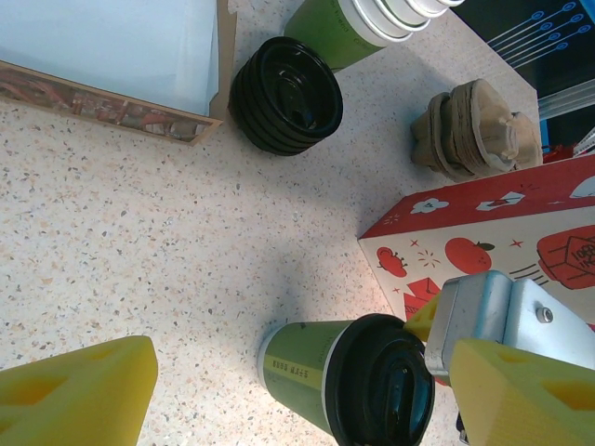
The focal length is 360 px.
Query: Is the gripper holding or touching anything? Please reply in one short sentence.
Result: It seems to be gripping or touching a green paper cup with a black lid.
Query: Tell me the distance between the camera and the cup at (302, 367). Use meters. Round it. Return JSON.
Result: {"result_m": 0.24}
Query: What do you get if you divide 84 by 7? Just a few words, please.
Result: You get 12.
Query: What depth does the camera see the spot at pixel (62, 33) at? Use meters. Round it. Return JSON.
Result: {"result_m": 0.22}
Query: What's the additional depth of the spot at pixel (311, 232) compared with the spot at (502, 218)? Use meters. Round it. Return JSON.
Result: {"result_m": 0.07}
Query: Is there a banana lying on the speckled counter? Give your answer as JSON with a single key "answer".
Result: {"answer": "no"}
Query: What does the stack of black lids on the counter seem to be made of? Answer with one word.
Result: Plastic
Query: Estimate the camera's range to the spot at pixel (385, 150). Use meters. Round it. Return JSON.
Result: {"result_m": 0.44}
